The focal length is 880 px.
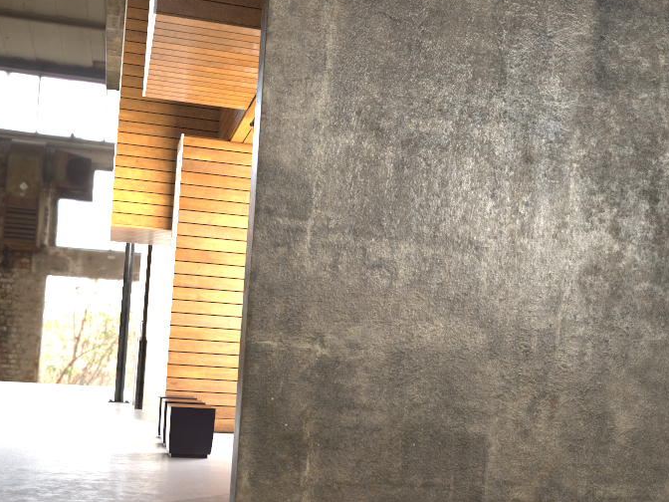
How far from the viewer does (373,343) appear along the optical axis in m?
3.19

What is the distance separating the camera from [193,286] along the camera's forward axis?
9158 millimetres

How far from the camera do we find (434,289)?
3.27m

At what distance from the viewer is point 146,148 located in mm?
10380

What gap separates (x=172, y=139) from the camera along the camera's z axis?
10.5 m

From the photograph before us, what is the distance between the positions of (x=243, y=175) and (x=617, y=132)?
20.5ft

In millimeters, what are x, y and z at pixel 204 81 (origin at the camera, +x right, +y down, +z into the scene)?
(-1078, -1402, 7445)

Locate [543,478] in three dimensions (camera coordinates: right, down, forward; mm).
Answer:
(795, 865, 3301)

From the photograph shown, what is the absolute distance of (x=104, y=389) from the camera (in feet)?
57.0

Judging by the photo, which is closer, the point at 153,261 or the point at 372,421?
the point at 372,421

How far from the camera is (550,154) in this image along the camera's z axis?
3.45 meters

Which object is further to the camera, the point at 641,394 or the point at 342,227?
the point at 641,394

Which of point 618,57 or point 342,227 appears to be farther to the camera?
point 618,57

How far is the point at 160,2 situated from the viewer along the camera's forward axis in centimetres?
609

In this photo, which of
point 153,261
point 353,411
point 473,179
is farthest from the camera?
point 153,261

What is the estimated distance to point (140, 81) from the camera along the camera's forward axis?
10.4 m

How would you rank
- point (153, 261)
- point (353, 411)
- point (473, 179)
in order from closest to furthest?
point (353, 411) → point (473, 179) → point (153, 261)

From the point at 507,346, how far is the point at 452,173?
2.24 ft

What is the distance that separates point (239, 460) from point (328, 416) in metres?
0.35

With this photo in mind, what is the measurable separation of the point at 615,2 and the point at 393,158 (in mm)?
1153

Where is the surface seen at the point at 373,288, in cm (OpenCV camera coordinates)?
(14, 14, 322)

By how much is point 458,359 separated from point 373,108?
980 mm

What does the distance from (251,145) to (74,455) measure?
4.16 m
